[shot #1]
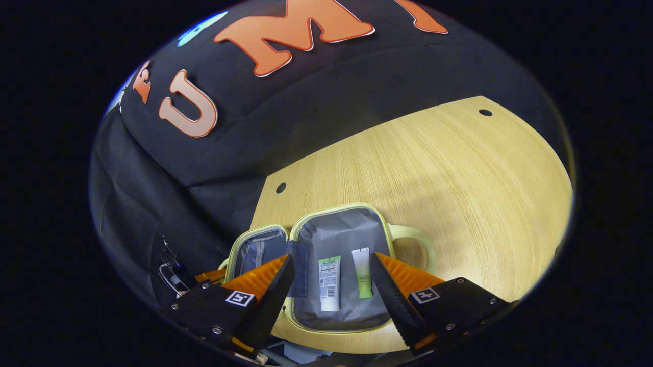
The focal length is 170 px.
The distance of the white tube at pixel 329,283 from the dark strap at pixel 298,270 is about 7.7 centimeters.
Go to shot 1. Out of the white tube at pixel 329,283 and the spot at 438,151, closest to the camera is the white tube at pixel 329,283.
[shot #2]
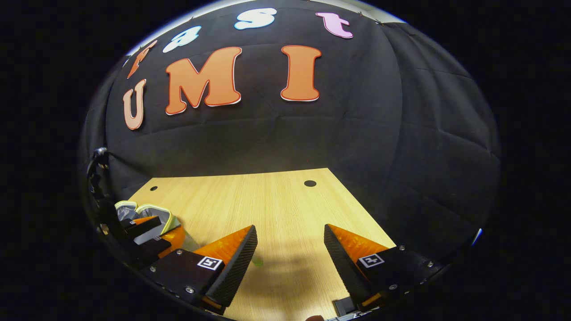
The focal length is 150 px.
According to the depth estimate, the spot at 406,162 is 54.3 centimeters from the camera.
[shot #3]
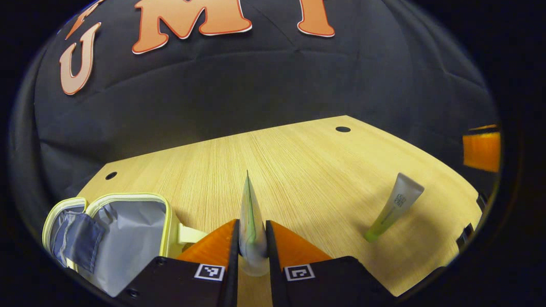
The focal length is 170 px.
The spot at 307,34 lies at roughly 41.6 centimeters from the camera.
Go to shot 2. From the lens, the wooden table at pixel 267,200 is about 53.1 centimeters away.
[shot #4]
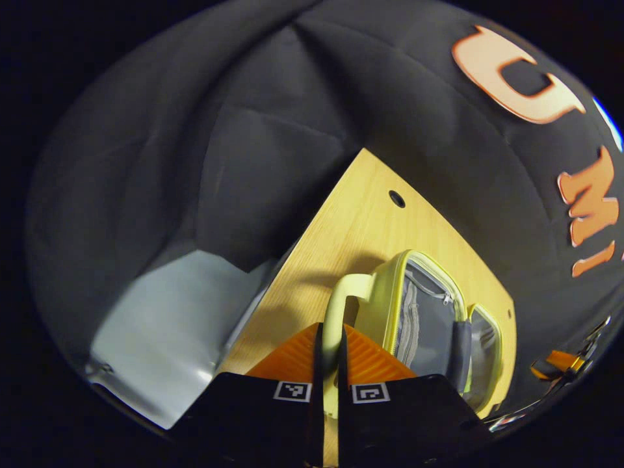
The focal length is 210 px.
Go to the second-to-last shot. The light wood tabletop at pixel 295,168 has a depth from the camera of 36.6 centimeters.
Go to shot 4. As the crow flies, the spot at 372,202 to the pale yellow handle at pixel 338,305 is 30.4 centimeters.
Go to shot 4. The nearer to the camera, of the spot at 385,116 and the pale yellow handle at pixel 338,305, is the pale yellow handle at pixel 338,305.
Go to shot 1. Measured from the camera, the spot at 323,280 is 29.8 centimeters away.
